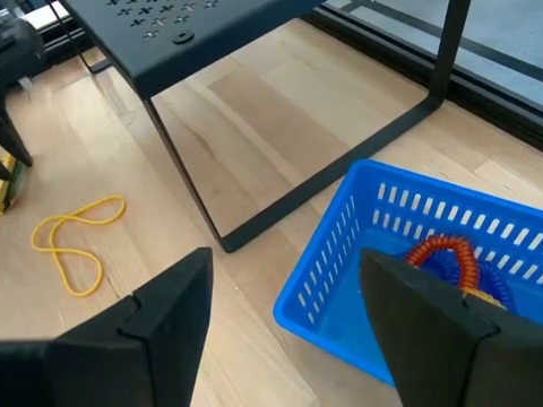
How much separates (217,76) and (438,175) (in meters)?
0.24

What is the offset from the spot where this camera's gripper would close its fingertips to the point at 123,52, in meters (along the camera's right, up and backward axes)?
(-0.069, 0.083, -0.045)

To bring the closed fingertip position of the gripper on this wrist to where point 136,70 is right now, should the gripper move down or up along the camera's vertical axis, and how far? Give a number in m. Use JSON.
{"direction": "up", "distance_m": 0.071}

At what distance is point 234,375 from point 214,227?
0.09 metres

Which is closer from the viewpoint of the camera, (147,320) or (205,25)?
(147,320)

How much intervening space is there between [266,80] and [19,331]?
0.30m

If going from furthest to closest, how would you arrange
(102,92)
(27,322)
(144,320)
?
(102,92), (27,322), (144,320)

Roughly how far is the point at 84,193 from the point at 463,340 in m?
0.33

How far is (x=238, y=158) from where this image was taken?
0.32m

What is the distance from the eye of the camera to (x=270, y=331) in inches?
9.08

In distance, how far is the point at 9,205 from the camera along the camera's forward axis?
32.6 centimetres

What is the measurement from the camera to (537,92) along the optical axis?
1.46m

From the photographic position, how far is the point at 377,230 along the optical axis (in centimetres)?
25.5

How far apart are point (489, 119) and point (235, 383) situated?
0.28 m

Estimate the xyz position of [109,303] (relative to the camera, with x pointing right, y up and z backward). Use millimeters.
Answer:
(-116, -71, -257)

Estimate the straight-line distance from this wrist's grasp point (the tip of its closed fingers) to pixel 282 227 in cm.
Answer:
16.4

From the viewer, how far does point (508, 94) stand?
0.29m

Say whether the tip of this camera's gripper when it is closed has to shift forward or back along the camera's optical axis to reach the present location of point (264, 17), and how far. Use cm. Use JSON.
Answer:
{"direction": "forward", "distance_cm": 5.3}

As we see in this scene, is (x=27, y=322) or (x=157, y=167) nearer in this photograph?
(x=27, y=322)

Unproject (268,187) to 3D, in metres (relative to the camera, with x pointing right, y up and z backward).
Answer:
(-0.003, 0.013, -0.297)

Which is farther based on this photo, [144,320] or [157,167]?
[157,167]

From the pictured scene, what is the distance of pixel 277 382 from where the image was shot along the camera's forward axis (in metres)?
0.21

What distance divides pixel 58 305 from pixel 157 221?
94 millimetres

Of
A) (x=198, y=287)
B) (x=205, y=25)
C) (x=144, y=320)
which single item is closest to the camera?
(x=144, y=320)

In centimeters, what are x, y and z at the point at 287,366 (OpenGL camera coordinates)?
(0.9, -9.6, -21.8)

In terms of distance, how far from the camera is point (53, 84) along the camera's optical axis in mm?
431

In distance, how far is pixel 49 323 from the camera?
25.4 cm
